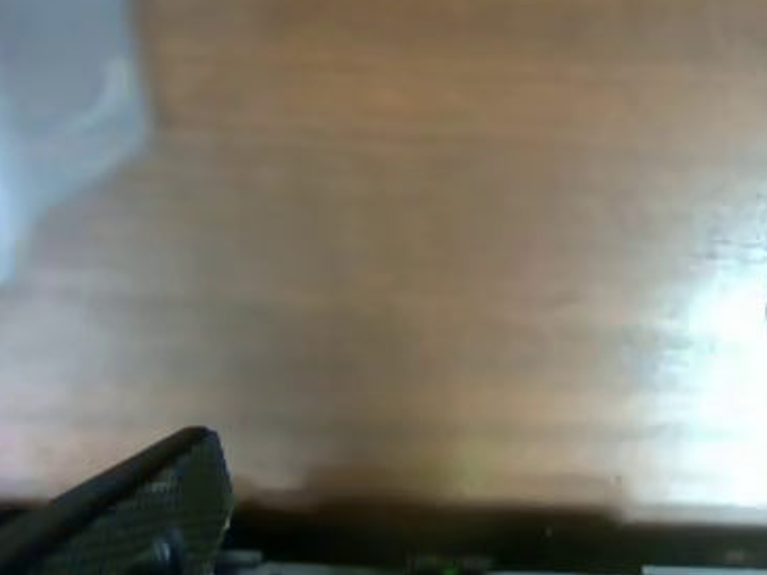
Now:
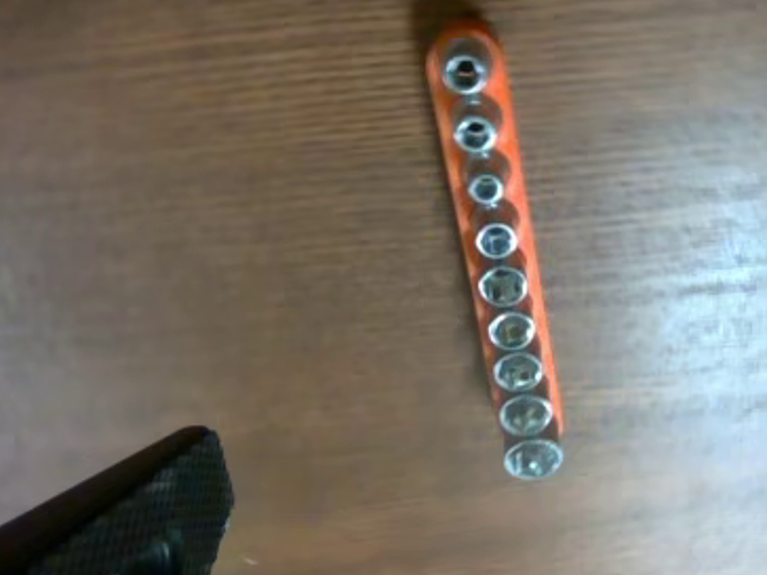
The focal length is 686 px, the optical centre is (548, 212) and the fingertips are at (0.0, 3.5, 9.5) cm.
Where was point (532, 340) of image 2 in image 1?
out of view
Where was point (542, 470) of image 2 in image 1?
out of view
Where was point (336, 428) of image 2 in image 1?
[675, 329]
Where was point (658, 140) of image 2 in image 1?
out of view
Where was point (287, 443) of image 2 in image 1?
[641, 335]
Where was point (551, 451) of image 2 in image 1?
out of view
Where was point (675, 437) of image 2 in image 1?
out of view
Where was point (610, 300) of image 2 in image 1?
out of view
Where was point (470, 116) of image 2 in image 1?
out of view
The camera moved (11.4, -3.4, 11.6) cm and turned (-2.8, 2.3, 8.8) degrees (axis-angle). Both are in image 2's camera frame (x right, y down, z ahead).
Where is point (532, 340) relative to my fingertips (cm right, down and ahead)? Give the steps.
In image 1: out of view, so can't triangulate
Depth by eye ≈ 17.1 cm
Right of the camera = (x − centre x) × depth ÷ focal length = (532 − 548) × 17.1 ÷ 686 = -0.4 cm
Down from the camera = (y − centre y) × depth ÷ focal length = (340 − 212) × 17.1 ÷ 686 = 3.2 cm
From the fingertips = (right, down, depth) − fingertips = (-0.4, 3.2, 17.1) − (0.0, 3.5, 9.5) = (-0.4, -0.3, 7.6) cm
Is that point where the fingertips would close? no
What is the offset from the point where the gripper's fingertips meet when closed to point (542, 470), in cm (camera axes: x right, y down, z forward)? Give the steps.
In image 1: out of view, so can't triangulate
Depth by eye ≈ 18.7 cm
Right of the camera = (x − centre x) × depth ÷ focal length = (542 − 548) × 18.7 ÷ 686 = -0.2 cm
Down from the camera = (y − centre y) × depth ÷ focal length = (470 − 212) × 18.7 ÷ 686 = 7.0 cm
From the fingertips = (right, down, depth) − fingertips = (-0.2, 7.0, 18.7) − (0.0, 3.5, 9.5) = (-0.2, 3.5, 9.2) cm
Is that point where the fingertips would close? no
